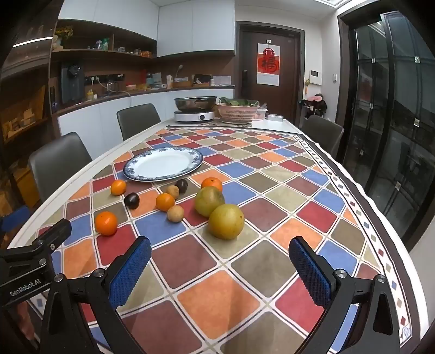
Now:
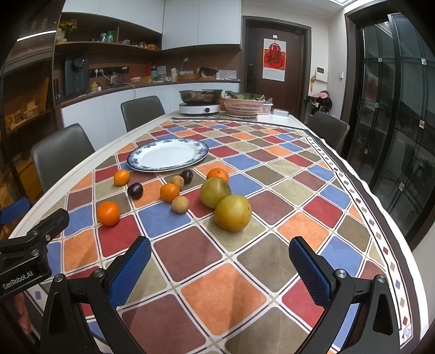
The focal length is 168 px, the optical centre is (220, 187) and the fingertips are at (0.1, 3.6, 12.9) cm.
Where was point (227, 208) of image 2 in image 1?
[220, 217]
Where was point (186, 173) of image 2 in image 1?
[181, 183]
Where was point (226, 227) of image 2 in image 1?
[220, 235]
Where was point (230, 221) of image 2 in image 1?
[223, 229]
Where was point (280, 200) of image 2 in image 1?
[273, 207]
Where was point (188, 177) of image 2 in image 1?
[183, 186]
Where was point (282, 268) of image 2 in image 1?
[276, 273]
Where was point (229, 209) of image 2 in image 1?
[222, 218]
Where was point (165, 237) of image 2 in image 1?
[162, 246]
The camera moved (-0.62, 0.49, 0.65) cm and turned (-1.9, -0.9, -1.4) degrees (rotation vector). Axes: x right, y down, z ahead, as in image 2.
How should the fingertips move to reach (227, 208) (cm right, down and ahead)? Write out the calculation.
Same point in image 1: (220, 217)
Lens distortion: small
Without the rotation = (220, 217) rotated by (1.9, 0.9, 1.4) degrees = (222, 211)
Disparity in x = 222 - 227 = -5 px, too small to triangulate
Estimated depth ~ 20.5 cm
Right of the camera = (x - centre x) * depth / focal length = (227 - 220) * 20.5 / 168 = 0.9 cm
Down from the camera = (y - centre y) * depth / focal length = (208 - 187) * 20.5 / 168 = 2.6 cm
Offset = (right, down, depth) - fingertips = (0.9, 2.6, 20.5) - (0.1, 3.6, 12.9) = (0.8, -1.0, 7.6) cm
Is that point where the fingertips would close? no
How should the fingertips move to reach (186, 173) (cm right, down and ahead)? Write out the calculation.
Same point in image 1: (181, 183)
Lens distortion: small
Without the rotation = (181, 183) rotated by (1.9, 0.9, 1.4) degrees = (184, 177)
Disparity in y = 177 - 173 = 4 px, too small to triangulate
Estimated depth ~ 31.0 cm
Right of the camera = (x - centre x) * depth / focal length = (186 - 220) * 31.0 / 168 = -6.3 cm
Down from the camera = (y - centre y) * depth / focal length = (173 - 187) * 31.0 / 168 = -2.6 cm
Offset = (right, down, depth) - fingertips = (-6.3, -2.6, 31.0) - (0.1, 3.6, 12.9) = (-6.4, -6.2, 18.1) cm
Is that point where the fingertips would close? no
